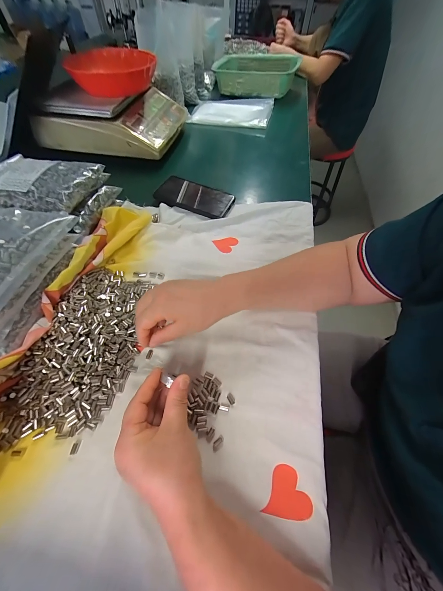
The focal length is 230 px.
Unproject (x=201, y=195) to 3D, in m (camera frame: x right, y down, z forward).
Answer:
(-0.043, -0.207, 0.484)

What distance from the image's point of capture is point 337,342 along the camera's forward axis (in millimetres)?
467

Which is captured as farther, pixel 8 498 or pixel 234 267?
pixel 234 267

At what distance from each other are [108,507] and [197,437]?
100mm

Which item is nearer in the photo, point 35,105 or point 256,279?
point 256,279

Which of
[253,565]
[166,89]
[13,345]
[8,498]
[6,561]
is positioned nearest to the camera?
[253,565]

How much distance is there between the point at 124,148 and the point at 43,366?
517 mm

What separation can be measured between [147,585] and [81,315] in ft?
0.935

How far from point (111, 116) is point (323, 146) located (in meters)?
0.938

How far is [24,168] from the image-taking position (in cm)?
37.3

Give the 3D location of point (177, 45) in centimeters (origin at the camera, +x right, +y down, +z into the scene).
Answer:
(-13.4, -75.8, 70.6)

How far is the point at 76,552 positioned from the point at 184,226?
1.411 feet

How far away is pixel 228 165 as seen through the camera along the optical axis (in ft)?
2.878

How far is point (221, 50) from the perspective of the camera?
1.086 meters

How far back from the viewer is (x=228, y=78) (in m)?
0.798

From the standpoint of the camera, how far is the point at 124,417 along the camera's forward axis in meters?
0.210

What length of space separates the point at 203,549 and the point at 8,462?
225mm

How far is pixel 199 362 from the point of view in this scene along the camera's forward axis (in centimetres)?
30.5

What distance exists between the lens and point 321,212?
1547mm

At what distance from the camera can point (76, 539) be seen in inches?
8.30

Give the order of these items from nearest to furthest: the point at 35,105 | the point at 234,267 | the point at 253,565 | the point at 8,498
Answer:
the point at 253,565 < the point at 8,498 < the point at 234,267 < the point at 35,105

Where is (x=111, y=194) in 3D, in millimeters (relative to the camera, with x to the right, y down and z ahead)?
(-208, -193, 443)
